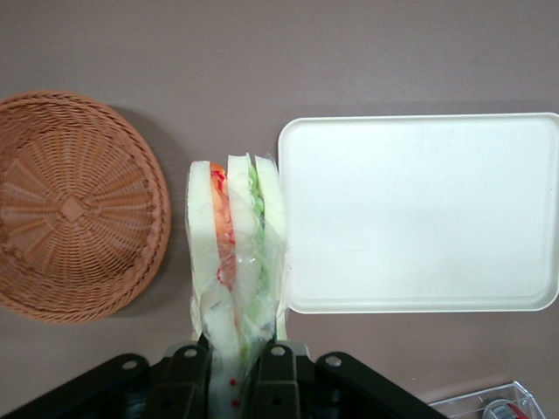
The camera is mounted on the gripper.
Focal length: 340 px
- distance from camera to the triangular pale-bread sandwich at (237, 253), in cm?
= 15.4
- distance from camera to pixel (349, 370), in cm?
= 10.5
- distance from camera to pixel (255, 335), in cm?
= 13.5
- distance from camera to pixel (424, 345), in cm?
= 48.4
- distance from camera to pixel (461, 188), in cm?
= 45.5
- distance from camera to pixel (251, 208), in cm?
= 17.0
